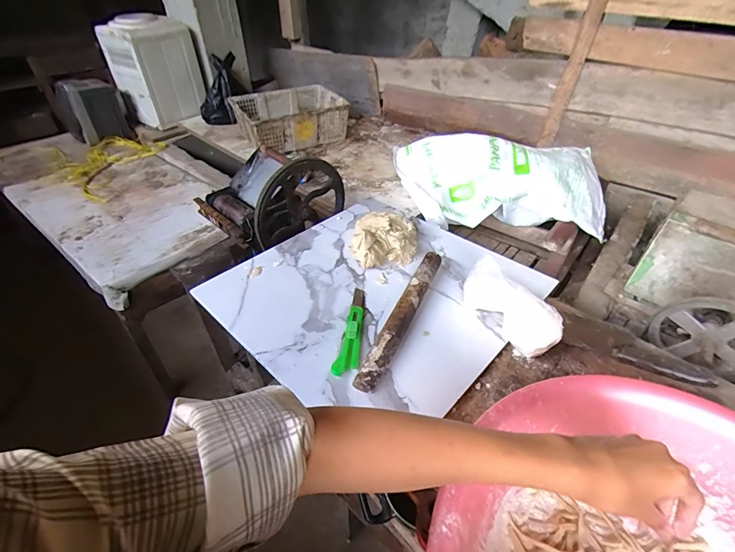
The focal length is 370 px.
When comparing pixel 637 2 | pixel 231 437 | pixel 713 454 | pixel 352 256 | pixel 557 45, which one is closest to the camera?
pixel 231 437

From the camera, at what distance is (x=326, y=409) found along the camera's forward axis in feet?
0.943

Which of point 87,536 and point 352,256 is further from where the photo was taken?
point 352,256

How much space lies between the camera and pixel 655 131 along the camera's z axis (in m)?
1.356

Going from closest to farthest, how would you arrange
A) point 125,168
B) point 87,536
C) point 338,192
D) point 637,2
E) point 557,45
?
point 87,536 → point 338,192 → point 637,2 → point 557,45 → point 125,168

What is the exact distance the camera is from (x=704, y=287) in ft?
2.639

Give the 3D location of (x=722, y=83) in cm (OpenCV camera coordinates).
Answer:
(113.0, -61.3, 118.3)

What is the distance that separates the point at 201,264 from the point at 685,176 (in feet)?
5.658

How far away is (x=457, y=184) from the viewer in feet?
4.127

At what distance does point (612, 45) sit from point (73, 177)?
84.39 inches

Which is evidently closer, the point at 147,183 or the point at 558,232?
the point at 558,232

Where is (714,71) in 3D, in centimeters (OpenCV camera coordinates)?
(109.6, -64.5, 117.3)

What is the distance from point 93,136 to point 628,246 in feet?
7.620

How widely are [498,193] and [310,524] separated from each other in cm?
115.9

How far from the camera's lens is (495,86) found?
1613 mm

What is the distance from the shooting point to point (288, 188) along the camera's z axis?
0.894 metres

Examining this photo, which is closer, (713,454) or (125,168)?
(713,454)

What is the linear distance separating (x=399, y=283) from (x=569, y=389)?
1.161ft

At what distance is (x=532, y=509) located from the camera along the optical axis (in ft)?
1.369

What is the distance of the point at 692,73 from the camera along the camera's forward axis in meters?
1.204

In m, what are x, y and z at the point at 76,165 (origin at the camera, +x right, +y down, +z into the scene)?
(-1.242, -0.470, 1.588)

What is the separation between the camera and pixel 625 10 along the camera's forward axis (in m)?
1.241

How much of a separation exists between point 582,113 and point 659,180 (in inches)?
15.40
